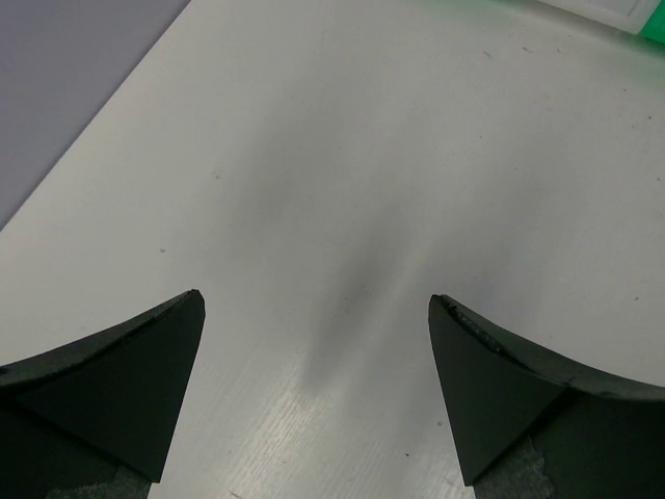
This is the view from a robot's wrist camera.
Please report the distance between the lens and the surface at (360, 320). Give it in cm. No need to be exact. 33 centimetres.
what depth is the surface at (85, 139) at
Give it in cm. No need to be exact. 39 centimetres.
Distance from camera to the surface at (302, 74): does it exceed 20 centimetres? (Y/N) Y.
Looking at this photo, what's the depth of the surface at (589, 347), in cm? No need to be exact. 31 centimetres.
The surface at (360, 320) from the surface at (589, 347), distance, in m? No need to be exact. 0.18 metres.
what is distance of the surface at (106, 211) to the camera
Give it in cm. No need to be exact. 37 centimetres.
